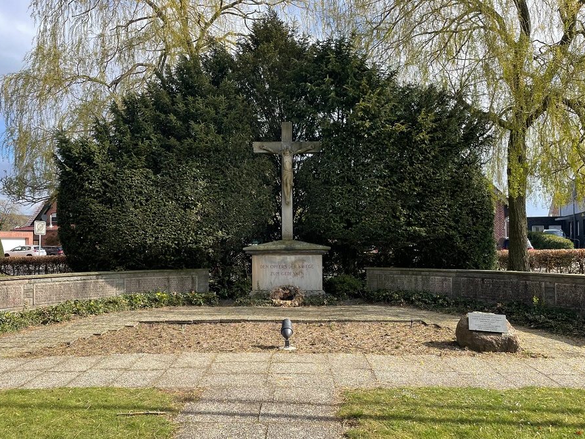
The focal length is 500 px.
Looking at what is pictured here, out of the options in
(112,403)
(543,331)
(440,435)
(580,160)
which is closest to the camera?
(440,435)

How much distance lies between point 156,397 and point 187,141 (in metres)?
8.82

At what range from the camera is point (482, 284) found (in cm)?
1129

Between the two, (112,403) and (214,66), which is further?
(214,66)

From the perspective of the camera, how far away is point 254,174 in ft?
44.3

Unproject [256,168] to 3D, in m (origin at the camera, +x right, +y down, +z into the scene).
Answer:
(-0.97, -1.40, 13.54)

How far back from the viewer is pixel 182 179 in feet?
41.7

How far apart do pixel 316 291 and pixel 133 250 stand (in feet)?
15.5

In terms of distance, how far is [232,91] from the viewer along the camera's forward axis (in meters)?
13.7

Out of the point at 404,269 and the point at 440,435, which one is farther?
the point at 404,269

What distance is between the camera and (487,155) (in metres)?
13.2

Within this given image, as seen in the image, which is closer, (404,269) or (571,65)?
(571,65)

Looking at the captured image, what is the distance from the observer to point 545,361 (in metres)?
6.40

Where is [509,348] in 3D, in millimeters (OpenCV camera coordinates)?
(2978, 1770, 6888)

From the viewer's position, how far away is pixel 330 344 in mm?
7386

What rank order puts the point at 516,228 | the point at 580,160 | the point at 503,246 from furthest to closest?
the point at 503,246
the point at 516,228
the point at 580,160

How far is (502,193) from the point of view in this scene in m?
13.6

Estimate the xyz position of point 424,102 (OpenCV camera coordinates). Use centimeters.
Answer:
(342, -305, 1302)

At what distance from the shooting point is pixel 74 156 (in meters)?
12.0

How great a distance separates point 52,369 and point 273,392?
114 inches

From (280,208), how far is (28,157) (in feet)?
27.6

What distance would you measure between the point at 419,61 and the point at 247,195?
5.84 meters

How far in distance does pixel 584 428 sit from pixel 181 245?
32.9ft
